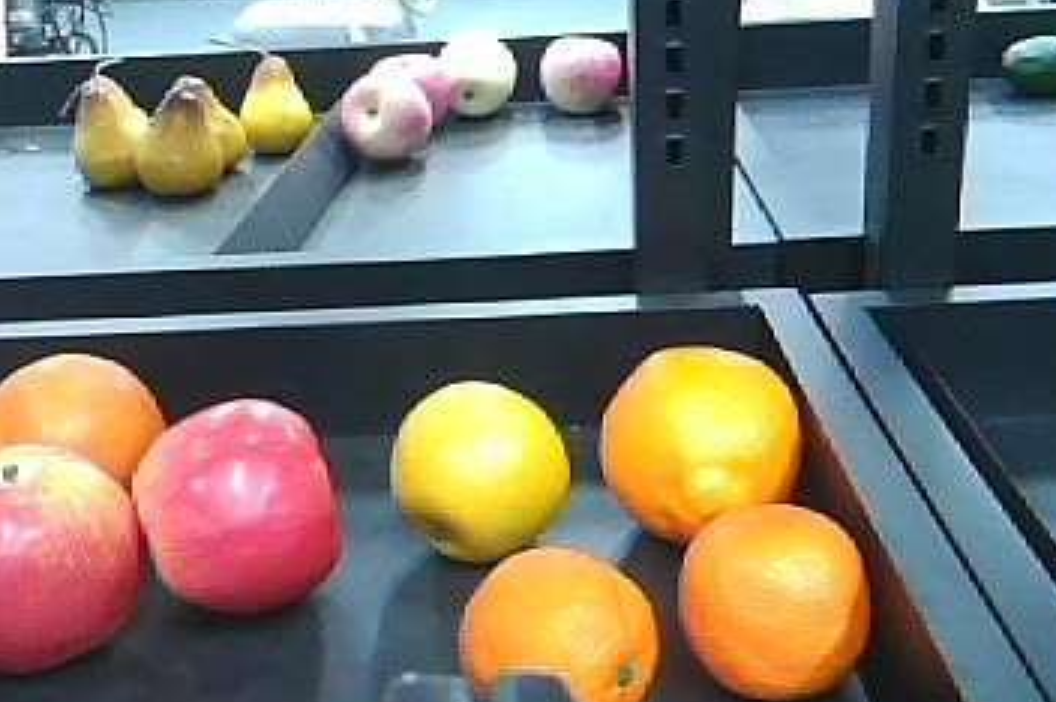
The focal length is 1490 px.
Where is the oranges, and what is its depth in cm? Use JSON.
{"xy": [562, 637], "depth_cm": 53.0}
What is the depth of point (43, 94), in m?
1.550
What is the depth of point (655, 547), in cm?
69.9
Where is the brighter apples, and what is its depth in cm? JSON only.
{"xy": [25, 559], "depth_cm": 58.9}
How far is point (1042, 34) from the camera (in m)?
1.474
